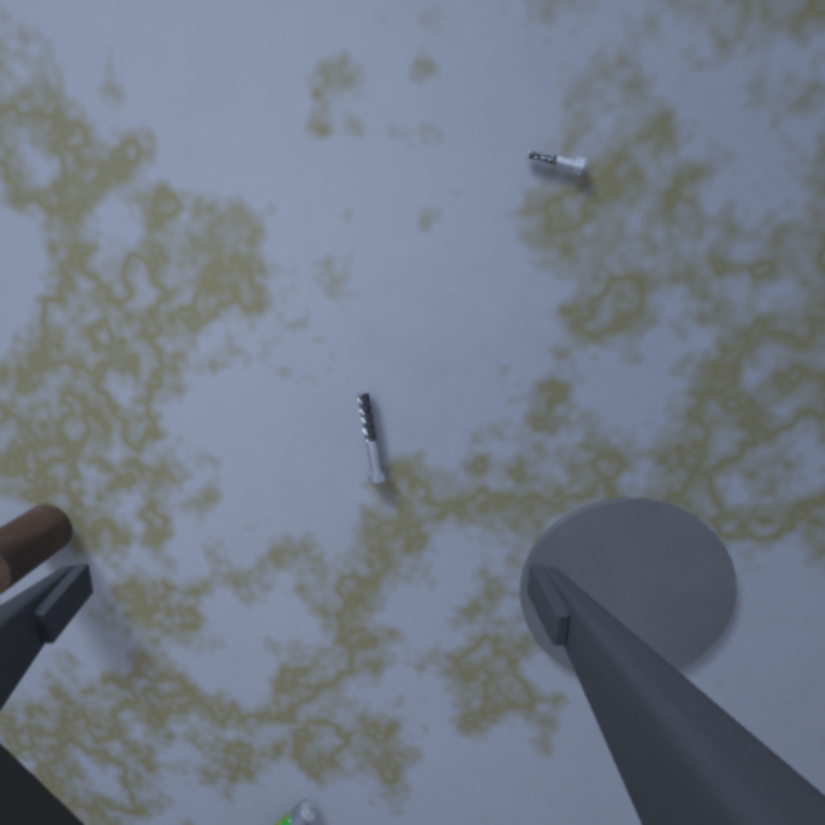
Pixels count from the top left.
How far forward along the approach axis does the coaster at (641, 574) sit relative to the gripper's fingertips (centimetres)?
10.1cm.
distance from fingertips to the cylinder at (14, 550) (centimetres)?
17.2cm.
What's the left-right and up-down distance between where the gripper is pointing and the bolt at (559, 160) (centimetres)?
Right: 8.0cm / up: 9.2cm.
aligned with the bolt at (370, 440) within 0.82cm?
No.
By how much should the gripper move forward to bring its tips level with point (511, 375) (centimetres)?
11.6cm.
